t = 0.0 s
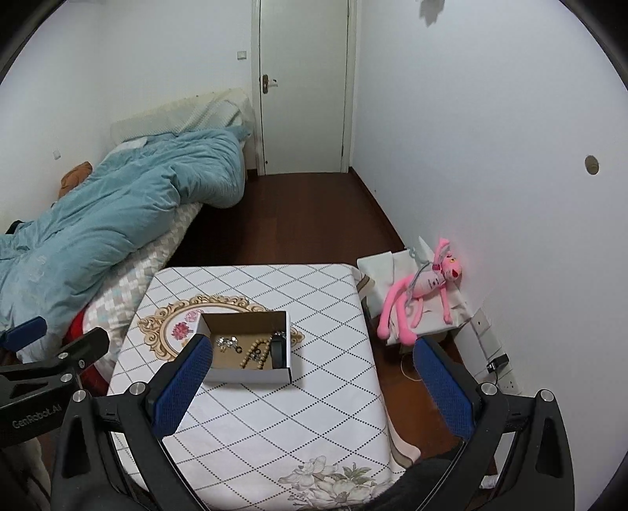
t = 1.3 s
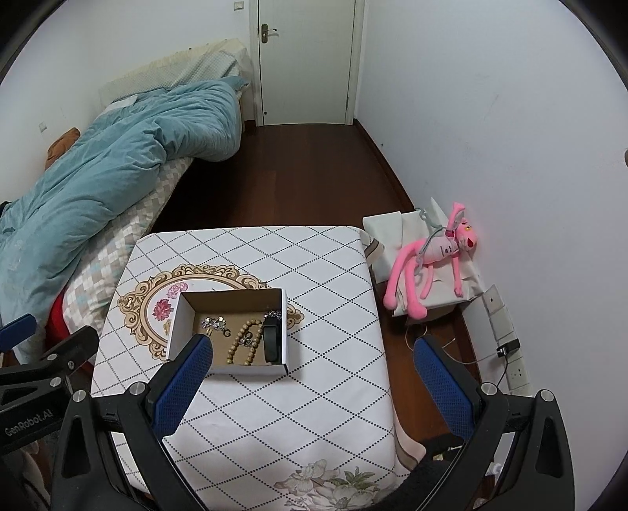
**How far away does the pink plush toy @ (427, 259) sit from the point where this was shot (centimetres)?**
approx. 77.2 cm

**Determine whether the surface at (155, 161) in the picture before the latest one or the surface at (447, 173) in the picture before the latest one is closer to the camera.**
the surface at (447, 173) in the picture before the latest one

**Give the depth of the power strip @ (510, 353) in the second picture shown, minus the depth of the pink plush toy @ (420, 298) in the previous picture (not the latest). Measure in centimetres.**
-36.6 cm

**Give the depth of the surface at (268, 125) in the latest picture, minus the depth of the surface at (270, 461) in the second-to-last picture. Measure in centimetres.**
171.2 cm

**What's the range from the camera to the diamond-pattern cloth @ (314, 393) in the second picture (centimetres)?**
approx. 33.3 cm

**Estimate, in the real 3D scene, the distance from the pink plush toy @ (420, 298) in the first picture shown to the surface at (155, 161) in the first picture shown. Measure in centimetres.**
approx. 150.3 cm

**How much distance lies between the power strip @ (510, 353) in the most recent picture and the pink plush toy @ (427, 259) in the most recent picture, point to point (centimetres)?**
approx. 43.6 cm

